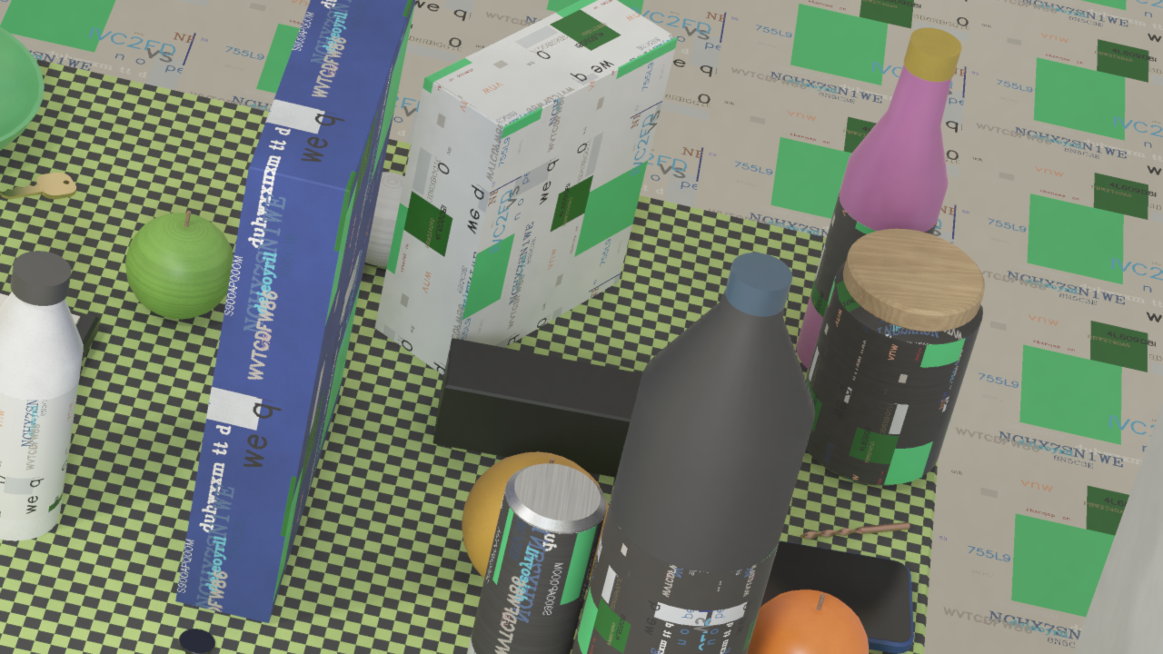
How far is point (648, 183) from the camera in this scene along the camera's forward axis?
3.63 meters

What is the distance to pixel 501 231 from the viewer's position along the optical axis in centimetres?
224.8

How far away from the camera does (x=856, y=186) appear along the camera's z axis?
7.514 feet

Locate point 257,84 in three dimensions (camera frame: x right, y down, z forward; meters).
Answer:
(-0.299, -0.223, 3.633)

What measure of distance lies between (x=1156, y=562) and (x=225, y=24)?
1505 millimetres

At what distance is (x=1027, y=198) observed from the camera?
3725mm

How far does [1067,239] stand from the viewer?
3.68 m

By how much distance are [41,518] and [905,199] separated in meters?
0.54

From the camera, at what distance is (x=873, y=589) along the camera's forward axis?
7.236ft

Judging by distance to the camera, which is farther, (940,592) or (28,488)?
(940,592)

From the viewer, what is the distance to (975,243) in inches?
143.67

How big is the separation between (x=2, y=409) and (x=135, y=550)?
0.12m

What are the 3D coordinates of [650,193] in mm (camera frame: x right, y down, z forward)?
(63, -123, 3615)

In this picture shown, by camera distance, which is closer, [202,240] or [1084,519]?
[202,240]

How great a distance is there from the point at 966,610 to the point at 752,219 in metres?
0.53

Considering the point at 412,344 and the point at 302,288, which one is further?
the point at 412,344

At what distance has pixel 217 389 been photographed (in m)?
2.01
